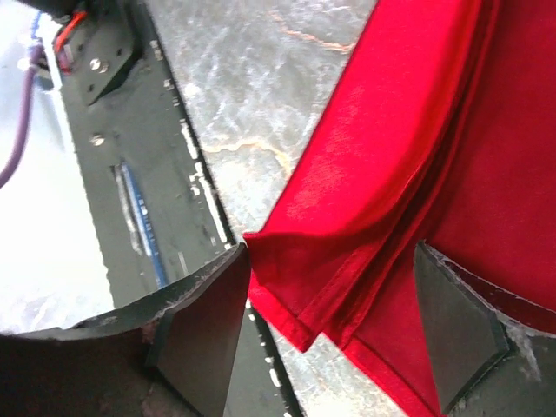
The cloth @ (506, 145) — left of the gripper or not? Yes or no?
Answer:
No
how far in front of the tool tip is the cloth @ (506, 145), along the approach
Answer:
Still 0.9 in.
